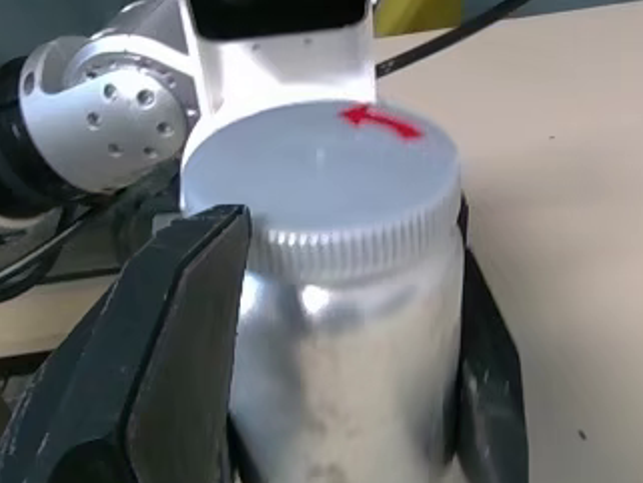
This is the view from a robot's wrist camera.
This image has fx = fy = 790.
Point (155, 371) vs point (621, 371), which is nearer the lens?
Point (155, 371).

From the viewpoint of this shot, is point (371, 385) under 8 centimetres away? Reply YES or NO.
NO.

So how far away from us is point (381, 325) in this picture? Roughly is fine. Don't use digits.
Fifteen centimetres.

